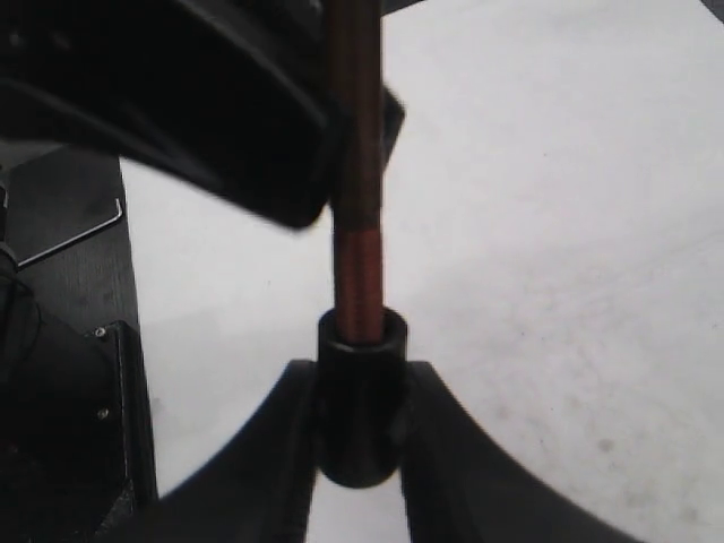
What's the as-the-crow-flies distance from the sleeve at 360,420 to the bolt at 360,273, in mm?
31
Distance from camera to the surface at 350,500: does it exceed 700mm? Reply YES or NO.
NO.
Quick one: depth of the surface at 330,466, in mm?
115
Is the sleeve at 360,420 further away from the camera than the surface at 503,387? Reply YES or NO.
NO.
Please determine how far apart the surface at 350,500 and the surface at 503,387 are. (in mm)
126
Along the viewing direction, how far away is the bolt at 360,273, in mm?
99
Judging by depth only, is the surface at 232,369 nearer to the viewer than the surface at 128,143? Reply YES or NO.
NO.
